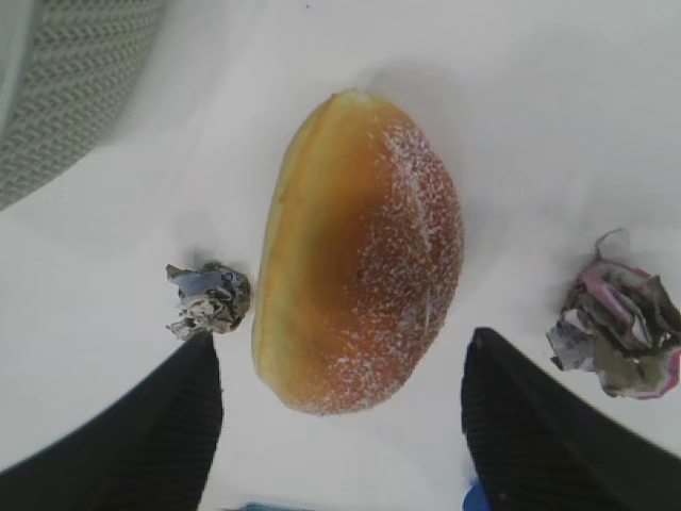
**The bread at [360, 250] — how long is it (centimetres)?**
Around 9.9 cm.

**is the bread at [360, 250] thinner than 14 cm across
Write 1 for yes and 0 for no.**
1

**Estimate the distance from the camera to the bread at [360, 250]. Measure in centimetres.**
Around 14.0 cm.

